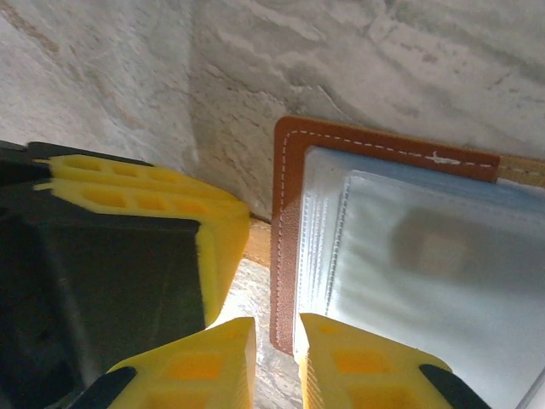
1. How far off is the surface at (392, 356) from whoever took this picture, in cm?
approx. 6.7 cm
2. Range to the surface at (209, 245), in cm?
approx. 9.0 cm
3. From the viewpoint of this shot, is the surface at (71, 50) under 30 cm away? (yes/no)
yes
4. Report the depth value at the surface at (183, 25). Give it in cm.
approx. 10.5 cm
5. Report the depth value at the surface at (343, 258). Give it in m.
approx. 0.101 m
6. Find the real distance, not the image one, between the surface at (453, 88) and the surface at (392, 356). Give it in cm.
approx. 6.0 cm
